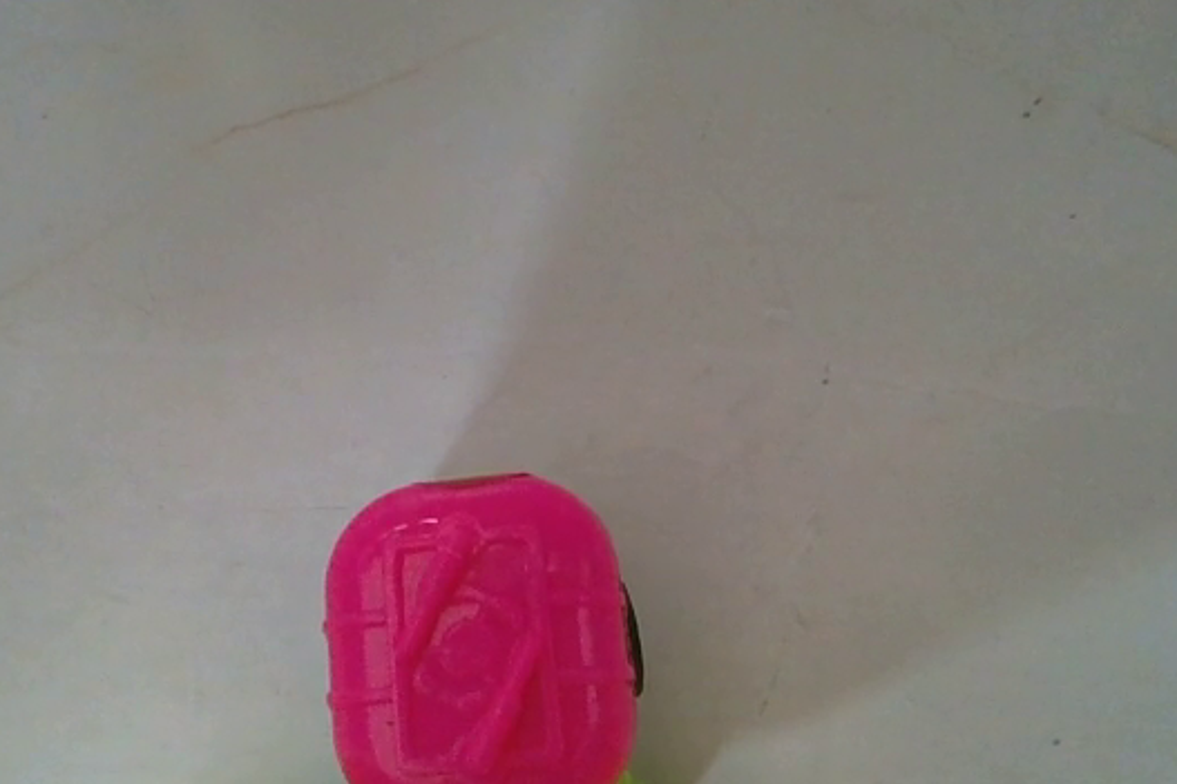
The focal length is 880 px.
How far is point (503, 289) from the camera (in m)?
0.11
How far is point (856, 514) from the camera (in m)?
0.10
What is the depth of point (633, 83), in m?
0.11
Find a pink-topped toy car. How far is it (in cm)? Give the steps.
Location: (483, 642)
Opposite edges: (330, 666), (636, 644)
Size in pixels = sqrt((636 - 330)**2 + (666 - 644)**2) = 307 px
True size ~ 2.5 cm
Distance = focal length * true size / size in pixels = 880 * 2.5 / 307 = 7.2 cm
